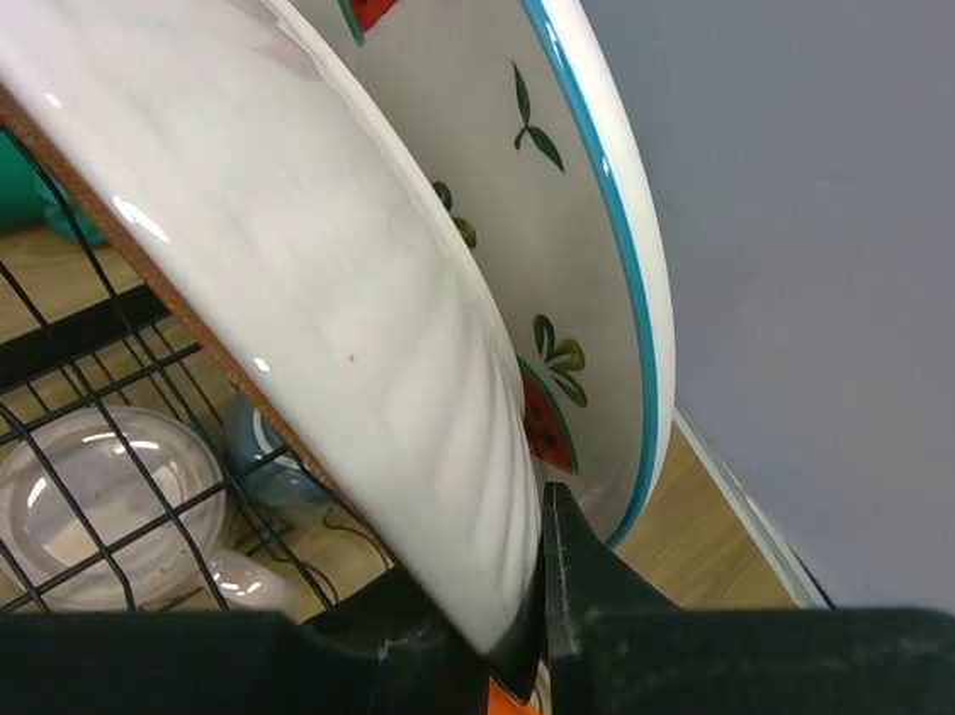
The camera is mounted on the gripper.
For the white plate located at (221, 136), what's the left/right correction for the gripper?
0.026 m to the left
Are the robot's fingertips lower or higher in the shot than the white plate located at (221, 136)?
lower
